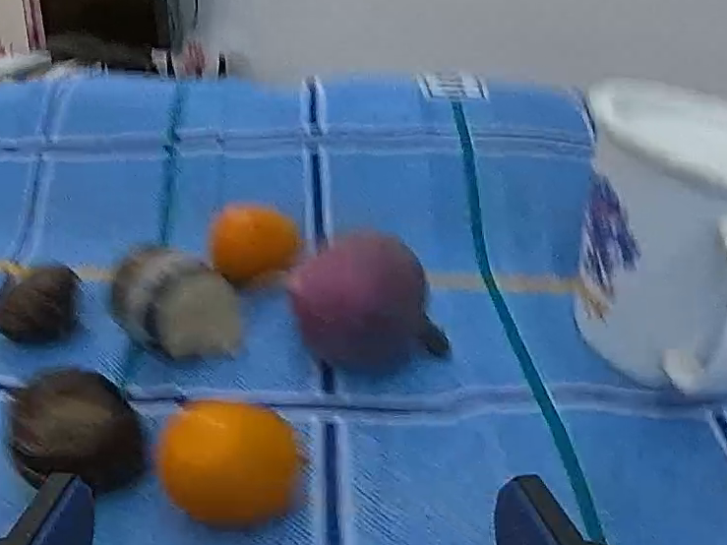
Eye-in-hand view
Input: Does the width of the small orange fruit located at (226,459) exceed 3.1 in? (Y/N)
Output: N.
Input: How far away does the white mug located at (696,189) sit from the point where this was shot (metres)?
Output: I'd say 0.159 m.
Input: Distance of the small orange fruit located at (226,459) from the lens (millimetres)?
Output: 156 mm, roughly.
